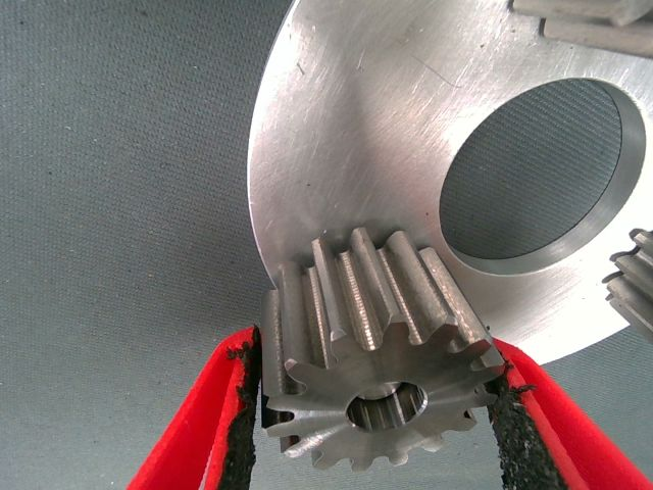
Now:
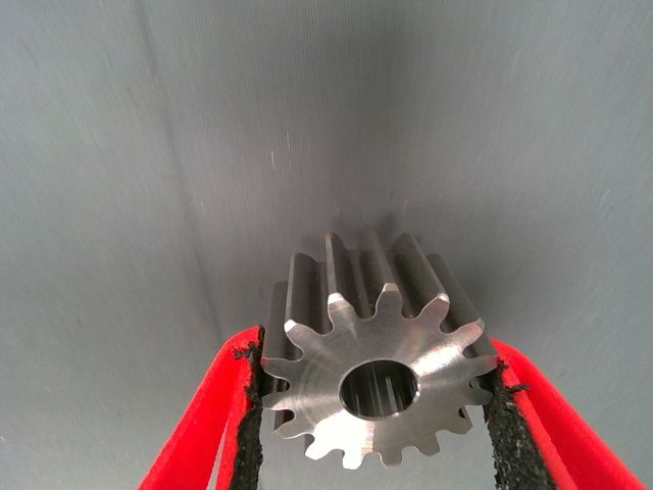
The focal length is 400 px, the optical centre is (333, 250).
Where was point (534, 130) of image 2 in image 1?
[80, 401]
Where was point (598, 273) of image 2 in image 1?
hidden
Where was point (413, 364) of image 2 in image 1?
moved
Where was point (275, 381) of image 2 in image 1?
on the gripper
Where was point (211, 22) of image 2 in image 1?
out of view
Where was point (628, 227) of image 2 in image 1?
hidden
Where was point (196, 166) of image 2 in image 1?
out of view
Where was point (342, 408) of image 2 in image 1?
moved
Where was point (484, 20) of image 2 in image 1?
out of view
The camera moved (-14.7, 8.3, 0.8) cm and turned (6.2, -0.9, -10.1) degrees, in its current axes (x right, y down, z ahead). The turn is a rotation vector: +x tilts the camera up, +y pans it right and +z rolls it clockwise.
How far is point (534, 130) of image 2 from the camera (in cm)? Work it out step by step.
Same point in image 1: (80, 401)
Lens distortion: small
With the camera's turn undone = (80, 401) rotated by (-6.2, 0.9, 10.1) degrees = (51, 402)
Shift in x = 51 - 534 = -483 px
Pixels from centre = 51 - 333 = -282 px
Depth = (focal length * move right - pixels from centre * move ahead) / shift = (400 * (-14.7) - (-282) * 0.8) / (-483) = (-5880 - (-225.6)) / (-483) = -5654.4 / (-483) = 11.7 cm
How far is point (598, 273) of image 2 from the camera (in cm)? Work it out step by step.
Same point in image 1: hidden, so can't triangulate
Estimated depth ≈ 14.2 cm
